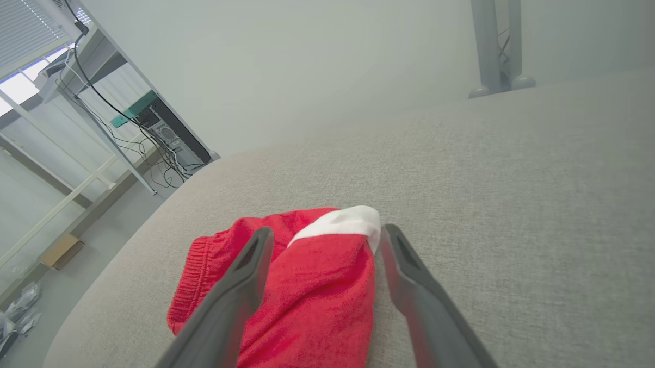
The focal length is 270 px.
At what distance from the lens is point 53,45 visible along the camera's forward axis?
4.220 ft

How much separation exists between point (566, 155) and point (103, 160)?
1.904 metres

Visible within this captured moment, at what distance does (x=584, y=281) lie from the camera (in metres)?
0.136

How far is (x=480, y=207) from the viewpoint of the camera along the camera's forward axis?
0.202 m

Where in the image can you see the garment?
[301, 286]

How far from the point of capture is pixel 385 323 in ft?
0.557

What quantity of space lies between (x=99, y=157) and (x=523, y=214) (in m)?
1.890

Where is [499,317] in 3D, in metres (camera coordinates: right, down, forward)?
(0.093, 0.073, 0.143)

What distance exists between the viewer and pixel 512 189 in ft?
0.658

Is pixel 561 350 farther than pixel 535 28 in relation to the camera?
No

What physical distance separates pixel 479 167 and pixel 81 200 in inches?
71.57

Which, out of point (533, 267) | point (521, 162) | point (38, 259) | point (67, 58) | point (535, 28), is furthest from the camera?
point (38, 259)

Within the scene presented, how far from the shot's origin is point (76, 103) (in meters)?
1.018

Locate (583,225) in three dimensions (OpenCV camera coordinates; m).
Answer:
(0.153, 0.025, 0.157)

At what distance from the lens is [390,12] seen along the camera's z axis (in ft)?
1.388

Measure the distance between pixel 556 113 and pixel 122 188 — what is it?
1.809 m

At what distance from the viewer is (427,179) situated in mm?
253

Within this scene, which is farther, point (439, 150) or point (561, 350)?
point (439, 150)
